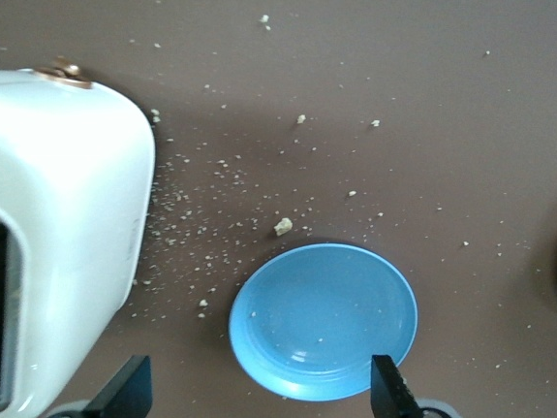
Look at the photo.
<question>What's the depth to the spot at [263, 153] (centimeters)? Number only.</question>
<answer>35.0</answer>
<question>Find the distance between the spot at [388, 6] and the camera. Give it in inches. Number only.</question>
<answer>12.3</answer>
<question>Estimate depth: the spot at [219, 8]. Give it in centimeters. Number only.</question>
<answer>31.0</answer>
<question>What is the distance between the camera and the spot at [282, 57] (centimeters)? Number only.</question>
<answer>32.4</answer>
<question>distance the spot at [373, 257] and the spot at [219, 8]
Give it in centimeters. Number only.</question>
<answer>25.8</answer>
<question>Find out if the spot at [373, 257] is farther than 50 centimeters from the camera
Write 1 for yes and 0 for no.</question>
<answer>0</answer>
